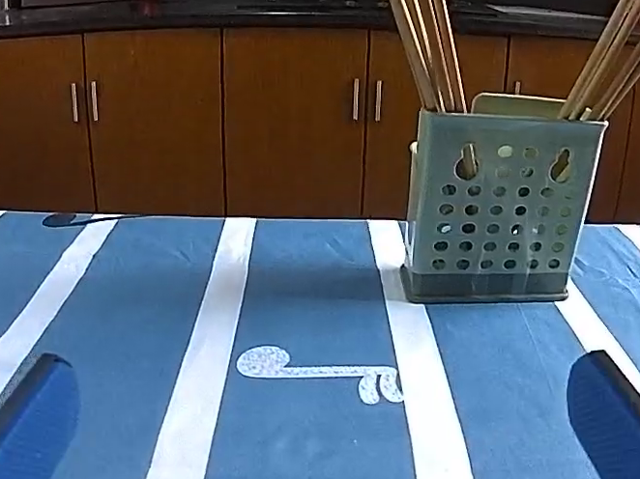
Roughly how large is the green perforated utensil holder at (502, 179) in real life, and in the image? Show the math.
Physical size ≈ 15.7 cm
Edge pixels: (495, 301), (512, 96)
Apparent size = √((512 − 495)² + (301 − 96)²) = 206 px
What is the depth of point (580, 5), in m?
2.026
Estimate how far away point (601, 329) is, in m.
0.396
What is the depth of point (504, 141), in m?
0.385
